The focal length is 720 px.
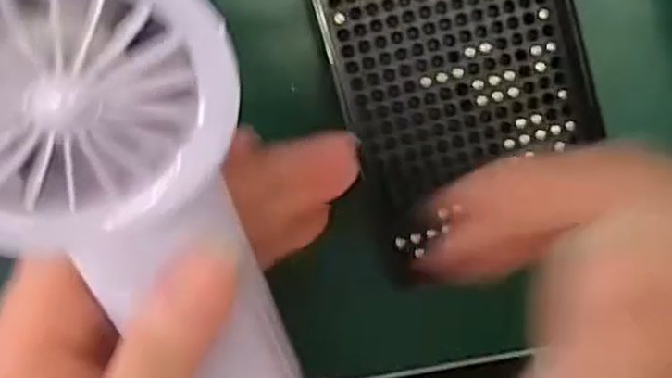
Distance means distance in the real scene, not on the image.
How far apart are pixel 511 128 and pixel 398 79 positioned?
0.147ft

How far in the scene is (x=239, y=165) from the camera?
19.7 centimetres

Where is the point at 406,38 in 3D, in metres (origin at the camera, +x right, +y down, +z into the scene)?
(0.025, -0.053, 0.247)

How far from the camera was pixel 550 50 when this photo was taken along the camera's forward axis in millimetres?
253

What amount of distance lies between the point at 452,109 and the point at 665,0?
0.098m

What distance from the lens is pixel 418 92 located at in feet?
0.823

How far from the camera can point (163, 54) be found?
0.129 metres

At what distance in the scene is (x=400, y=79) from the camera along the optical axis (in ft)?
0.819

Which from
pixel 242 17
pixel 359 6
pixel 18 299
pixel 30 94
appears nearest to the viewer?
pixel 30 94

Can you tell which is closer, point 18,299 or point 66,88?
point 66,88

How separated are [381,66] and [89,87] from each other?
13.6 cm

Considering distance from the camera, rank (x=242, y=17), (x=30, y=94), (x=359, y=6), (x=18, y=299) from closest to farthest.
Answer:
(x=30, y=94)
(x=18, y=299)
(x=359, y=6)
(x=242, y=17)

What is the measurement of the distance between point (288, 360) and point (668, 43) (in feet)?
0.610

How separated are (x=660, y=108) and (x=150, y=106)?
8.49 inches

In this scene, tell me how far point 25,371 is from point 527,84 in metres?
0.181

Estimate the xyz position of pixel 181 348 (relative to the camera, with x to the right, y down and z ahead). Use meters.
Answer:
(-0.037, 0.038, 0.175)

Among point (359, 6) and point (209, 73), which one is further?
point (359, 6)

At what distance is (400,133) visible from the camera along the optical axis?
25.4 centimetres

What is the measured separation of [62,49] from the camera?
0.122m

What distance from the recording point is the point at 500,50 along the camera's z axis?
0.822ft

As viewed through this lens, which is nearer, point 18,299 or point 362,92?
point 18,299

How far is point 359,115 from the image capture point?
0.251m

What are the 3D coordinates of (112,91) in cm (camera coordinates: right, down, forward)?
(-4.1, -1.8, 13.2)
